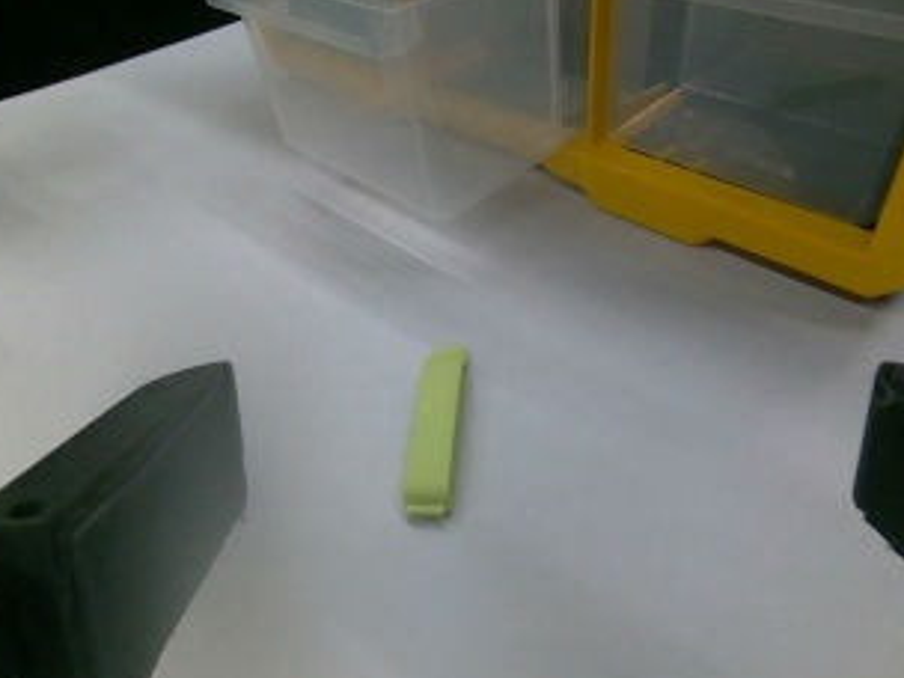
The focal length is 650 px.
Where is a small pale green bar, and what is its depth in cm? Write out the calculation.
Location: (438, 429)
Opposite edges: (411, 429), (458, 434)
Apparent size = √((458 - 411)² + (434 - 429)²) = 47 px
Actual size ≈ 1.5 cm
Distance from the camera = focal length · actual size / apparent size = 650 · 1.5 / 47 = 20.7 cm
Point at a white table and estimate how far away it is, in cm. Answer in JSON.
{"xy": [694, 432], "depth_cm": 19.5}
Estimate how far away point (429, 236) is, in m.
0.282
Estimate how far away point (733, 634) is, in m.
0.152
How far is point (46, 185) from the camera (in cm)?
34.3
